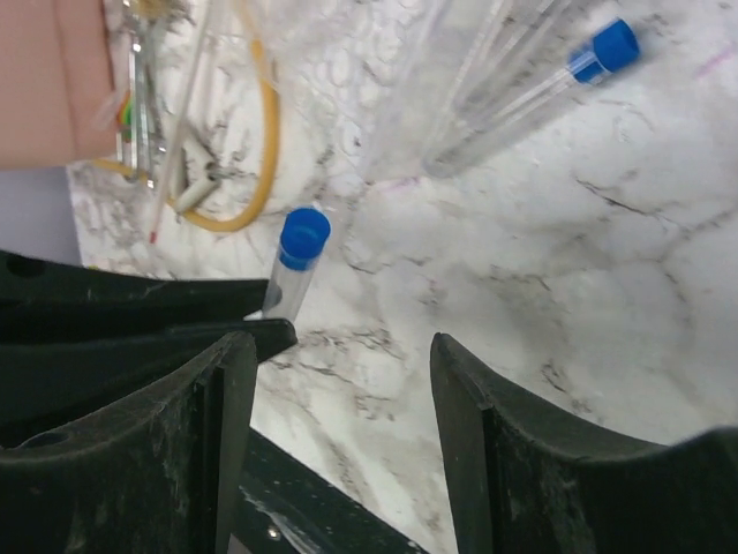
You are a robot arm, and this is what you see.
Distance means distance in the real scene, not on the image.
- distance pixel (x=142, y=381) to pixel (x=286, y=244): 57mm
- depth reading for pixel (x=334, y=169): 255mm
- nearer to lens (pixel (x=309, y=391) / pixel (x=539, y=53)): Pixel (x=539, y=53)
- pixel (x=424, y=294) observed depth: 230mm
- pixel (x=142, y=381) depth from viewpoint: 142mm
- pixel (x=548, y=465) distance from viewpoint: 55mm
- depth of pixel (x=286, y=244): 140mm
